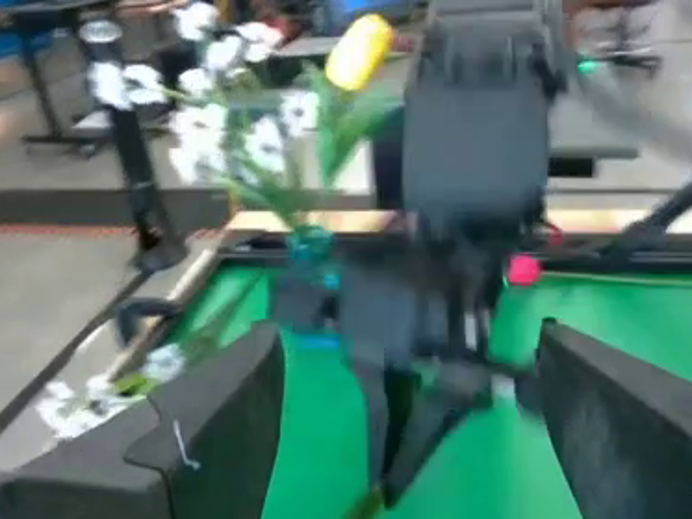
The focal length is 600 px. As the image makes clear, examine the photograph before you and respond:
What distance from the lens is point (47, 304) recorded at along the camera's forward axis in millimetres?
2418

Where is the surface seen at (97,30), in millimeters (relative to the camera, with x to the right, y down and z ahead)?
(-923, -853, 2221)

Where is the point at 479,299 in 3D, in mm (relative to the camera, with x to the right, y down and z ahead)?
(62, 18, 277)

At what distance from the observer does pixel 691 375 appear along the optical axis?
550 mm

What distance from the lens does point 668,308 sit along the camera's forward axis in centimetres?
63.8

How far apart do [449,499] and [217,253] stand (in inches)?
19.19

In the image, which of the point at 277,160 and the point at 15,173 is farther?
the point at 15,173

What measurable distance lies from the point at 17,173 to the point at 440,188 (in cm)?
412.2

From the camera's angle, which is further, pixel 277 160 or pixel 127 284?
pixel 127 284

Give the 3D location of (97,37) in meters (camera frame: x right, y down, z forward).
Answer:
(-0.915, -0.819, 2.204)

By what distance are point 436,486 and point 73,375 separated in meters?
1.83

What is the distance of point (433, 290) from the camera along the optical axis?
0.25 metres

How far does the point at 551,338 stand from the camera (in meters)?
0.10

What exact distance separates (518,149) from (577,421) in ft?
0.53

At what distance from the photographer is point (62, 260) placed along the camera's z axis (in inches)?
107.24

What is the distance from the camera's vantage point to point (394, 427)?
320 mm

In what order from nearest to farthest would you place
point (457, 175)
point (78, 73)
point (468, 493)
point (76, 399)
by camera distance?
point (457, 175) → point (468, 493) → point (76, 399) → point (78, 73)

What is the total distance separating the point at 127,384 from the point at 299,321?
1.035 ft

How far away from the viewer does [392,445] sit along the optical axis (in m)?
0.32

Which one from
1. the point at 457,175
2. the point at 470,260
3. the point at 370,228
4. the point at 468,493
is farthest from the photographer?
the point at 370,228

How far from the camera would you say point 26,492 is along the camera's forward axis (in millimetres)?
38

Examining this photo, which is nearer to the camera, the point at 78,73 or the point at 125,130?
the point at 125,130

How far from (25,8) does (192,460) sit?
433.2 cm
